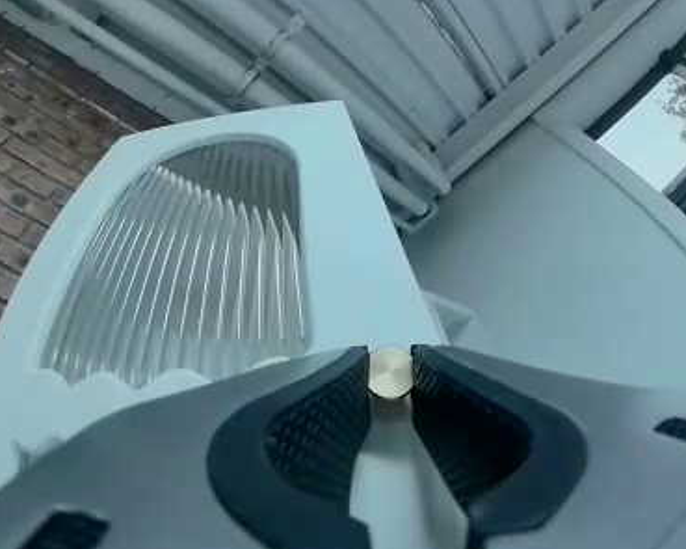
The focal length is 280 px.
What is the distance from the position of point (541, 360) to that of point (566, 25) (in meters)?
1.762

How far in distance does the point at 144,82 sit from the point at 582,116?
2.048 metres

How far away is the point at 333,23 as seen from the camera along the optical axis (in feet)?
2.977

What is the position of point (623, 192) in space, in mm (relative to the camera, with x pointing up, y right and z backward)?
(272, 1114, -767)

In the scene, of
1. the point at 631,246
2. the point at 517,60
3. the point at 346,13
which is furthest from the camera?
the point at 517,60

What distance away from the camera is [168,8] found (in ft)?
2.272

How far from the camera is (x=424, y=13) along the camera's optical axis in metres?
0.894

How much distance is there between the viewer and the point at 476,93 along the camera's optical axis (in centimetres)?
124.2

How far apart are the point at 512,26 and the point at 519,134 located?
23.17 inches

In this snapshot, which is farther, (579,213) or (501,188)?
(501,188)

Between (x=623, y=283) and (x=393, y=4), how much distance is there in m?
1.488

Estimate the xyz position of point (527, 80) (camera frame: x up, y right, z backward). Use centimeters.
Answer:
(101.4, 98.8, -108.3)

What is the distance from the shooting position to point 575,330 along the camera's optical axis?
2.816 feet

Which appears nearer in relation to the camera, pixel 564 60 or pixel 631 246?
pixel 631 246

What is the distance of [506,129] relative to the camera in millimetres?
1208

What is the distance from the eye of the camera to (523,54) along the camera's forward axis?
103.3 centimetres

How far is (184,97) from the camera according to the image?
0.777 metres
